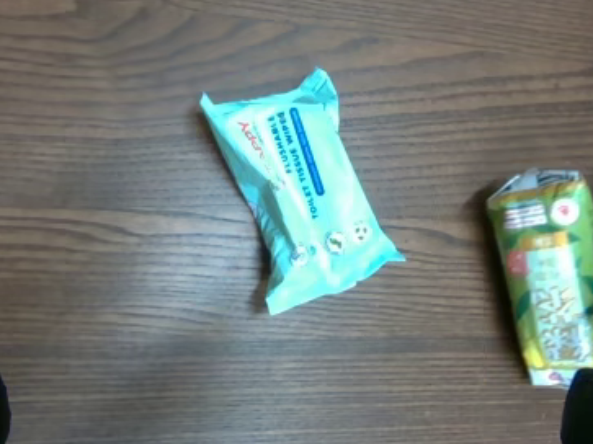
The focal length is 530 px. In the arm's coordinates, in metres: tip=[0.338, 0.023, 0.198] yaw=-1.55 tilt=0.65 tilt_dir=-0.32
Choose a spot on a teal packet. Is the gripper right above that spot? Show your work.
Teal packet: at (276, 129)
Where the gripper would land: (182, 324)
Error right in the picture ≈ 0.044 m
Error up in the picture ≈ 0.104 m
Picture right, in the arm's axes = (cos(yaw), sin(yaw)) = (cos(-1.55), sin(-1.55)) = (0.021, -1.000)
Picture up, in the arm's axes = (-sin(yaw), cos(yaw)) = (1.000, 0.021)
Move = error right * picture right + error up * picture up = 0.044 * (0.021, -1.000) + 0.104 * (1.000, 0.021) = (0.105, -0.042) m
New position = tip + move = (0.338, 0.023) + (0.105, -0.042) = (0.443, -0.019) m
Length of the move = sqrt(0.105^2 + (-0.042)^2) = 0.113 m
Lined up (within 0.02 m)? 0.113 >= 0.02, so no
